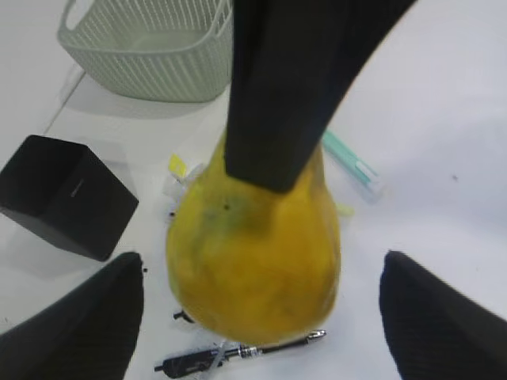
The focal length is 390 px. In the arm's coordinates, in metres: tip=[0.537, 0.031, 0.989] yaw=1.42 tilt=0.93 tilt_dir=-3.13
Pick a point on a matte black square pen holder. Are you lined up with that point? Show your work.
Matte black square pen holder: at (59, 190)
Going straight down, the gripper lands at: (314, 364)
Error right in the picture ≈ -0.196 m
Error up in the picture ≈ 0.123 m
Picture right, in the arm's axes = (cos(yaw), sin(yaw)) = (cos(1.42), sin(1.42)) = (0.150, 0.989)
Picture up, in the arm's axes = (-sin(yaw), cos(yaw)) = (-0.989, 0.150)
Move = error right × picture right + error up × picture up = -0.196 × (0.150, 0.989) + 0.123 × (-0.989, 0.150) = (-0.151, -0.175) m
New position = tip + move = (0.537, 0.031) + (-0.151, -0.175) = (0.386, -0.144) m
Distance to move = √((-0.151)² + (-0.175)²) = 0.231 m
Lined up (within 0.02 m)? 0.231 ≥ 0.02, so no
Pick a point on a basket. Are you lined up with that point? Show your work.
Basket: at (141, 57)
Going straight down, the gripper lands at: (314, 364)
Error right in the picture ≈ -0.157 m
Error up in the picture ≈ 0.288 m
Picture right, in the arm's axes = (cos(yaw), sin(yaw)) = (cos(1.42), sin(1.42)) = (0.150, 0.989)
Picture up, in the arm's axes = (-sin(yaw), cos(yaw)) = (-0.989, 0.150)
Move = error right × picture right + error up × picture up = -0.157 × (0.150, 0.989) + 0.288 × (-0.989, 0.150) = (-0.308, -0.112) m
New position = tip + move = (0.537, 0.031) + (-0.308, -0.112) = (0.229, -0.081) m
Distance to move = √((-0.308)² + (-0.112)²) = 0.328 m
Lined up (within 0.02 m)? 0.328 ≥ 0.02, so no
